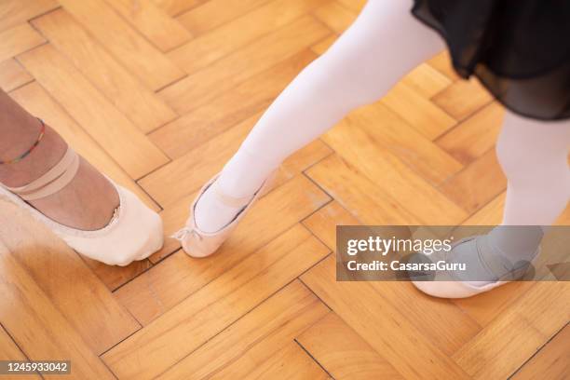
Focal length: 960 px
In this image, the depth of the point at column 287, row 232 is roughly 126 cm.
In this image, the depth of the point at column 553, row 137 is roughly 95 cm.
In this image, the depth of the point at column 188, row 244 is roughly 121 cm.
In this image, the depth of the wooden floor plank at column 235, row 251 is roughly 124 cm.
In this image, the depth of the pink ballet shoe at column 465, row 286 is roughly 120 cm.
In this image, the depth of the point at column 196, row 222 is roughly 119 cm.
